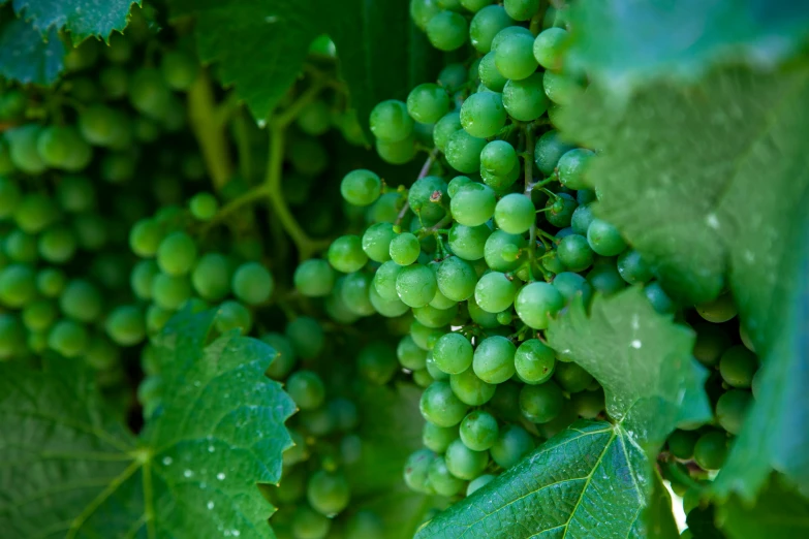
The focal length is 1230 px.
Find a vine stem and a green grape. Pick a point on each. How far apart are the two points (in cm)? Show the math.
Vine stem: at (209, 130), depth: about 42.3 cm
Green grape: at (494, 359), depth: about 29.7 cm
Difference in the image plane: about 11.3 cm
Depth difference = 42.3 - 29.7 = 12.6 cm
Total distance = sqrt(difference in the image plane^2 + depth difference^2) = sqrt(11.3^2 + 12.6^2) = 16.9 cm
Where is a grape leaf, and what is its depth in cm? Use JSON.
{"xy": [635, 363], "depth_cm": 27.7}
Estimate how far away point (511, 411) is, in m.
0.32
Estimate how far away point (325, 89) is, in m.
0.40
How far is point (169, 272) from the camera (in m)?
0.38
